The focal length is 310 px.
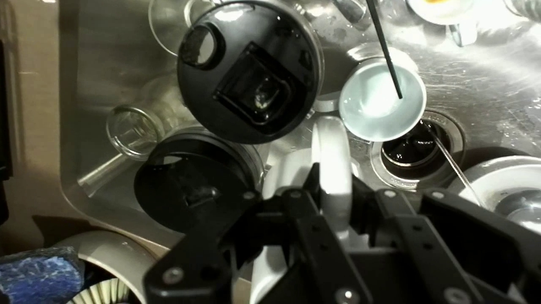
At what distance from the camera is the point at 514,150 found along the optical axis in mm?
392

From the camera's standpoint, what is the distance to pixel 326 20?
1.208 ft

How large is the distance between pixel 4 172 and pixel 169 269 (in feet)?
1.024

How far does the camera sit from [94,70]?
287 mm

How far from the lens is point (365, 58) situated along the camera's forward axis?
37.8 centimetres

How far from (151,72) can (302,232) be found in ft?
1.052

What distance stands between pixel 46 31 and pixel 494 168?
0.451m

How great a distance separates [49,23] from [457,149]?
1.492 ft

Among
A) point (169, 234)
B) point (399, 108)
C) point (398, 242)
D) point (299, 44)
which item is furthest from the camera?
point (399, 108)

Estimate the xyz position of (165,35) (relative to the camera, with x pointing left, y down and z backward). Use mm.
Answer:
(121, -132, -350)

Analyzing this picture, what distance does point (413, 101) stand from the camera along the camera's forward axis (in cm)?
33.6

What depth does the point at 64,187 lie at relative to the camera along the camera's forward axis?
305 mm

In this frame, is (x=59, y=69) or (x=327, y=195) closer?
(x=327, y=195)

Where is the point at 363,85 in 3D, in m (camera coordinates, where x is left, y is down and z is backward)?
(-0.112, -0.082, -0.381)

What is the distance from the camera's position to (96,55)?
0.285 meters

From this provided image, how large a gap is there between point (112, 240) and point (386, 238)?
27.9 cm

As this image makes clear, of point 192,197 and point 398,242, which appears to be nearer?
point 398,242

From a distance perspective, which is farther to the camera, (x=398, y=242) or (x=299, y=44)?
(x=299, y=44)

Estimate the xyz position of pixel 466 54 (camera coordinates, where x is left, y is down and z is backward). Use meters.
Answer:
(-0.223, -0.113, -0.356)

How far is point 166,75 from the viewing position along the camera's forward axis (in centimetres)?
35.7

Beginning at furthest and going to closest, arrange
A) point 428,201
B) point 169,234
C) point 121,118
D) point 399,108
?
point 399,108, point 169,234, point 121,118, point 428,201

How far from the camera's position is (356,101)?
14.93 inches

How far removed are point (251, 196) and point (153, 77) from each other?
283 millimetres
